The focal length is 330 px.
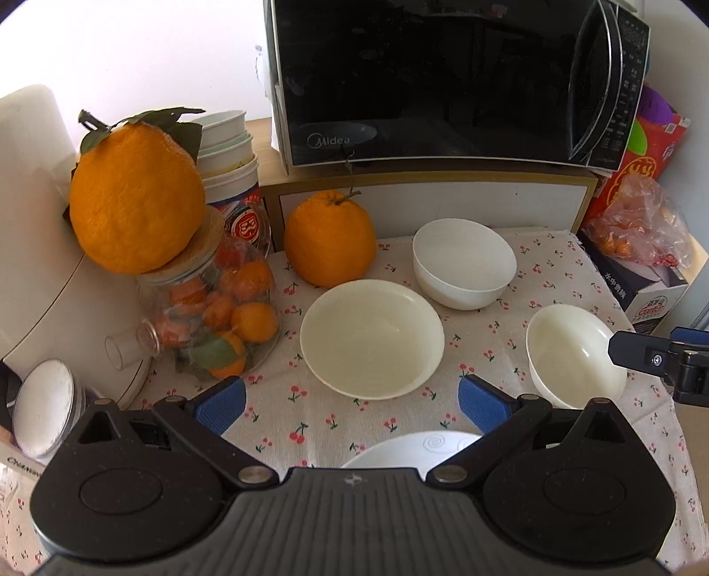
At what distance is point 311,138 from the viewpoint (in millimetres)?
267

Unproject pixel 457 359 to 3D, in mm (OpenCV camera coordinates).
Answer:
(94, 52, 282)

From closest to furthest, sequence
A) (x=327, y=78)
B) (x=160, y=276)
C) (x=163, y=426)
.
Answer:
1. (x=163, y=426)
2. (x=160, y=276)
3. (x=327, y=78)

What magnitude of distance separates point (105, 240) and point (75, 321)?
81 mm

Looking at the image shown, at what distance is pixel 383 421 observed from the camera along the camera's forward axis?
247mm

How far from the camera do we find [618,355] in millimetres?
132

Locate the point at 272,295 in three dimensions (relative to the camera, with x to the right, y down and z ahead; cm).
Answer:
(-7.0, -0.5, 28.6)

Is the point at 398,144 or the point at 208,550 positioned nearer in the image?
the point at 208,550

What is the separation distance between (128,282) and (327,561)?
259 millimetres

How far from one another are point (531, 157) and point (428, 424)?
29.9 centimetres

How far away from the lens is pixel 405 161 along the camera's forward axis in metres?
0.367

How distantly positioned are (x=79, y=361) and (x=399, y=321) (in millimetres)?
262

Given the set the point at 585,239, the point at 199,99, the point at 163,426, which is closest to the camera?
the point at 163,426

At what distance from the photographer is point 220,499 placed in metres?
0.049

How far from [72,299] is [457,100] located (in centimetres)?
35.9

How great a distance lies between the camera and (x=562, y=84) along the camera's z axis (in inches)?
9.40

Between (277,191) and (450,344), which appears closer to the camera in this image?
(450,344)

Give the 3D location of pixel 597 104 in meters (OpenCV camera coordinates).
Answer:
(0.282, -0.226, 0.247)

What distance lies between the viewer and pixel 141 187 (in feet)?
0.463

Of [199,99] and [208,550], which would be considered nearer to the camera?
[208,550]

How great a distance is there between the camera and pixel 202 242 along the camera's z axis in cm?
20.3

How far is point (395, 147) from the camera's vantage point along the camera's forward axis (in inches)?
11.24

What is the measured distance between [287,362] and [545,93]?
37.5cm
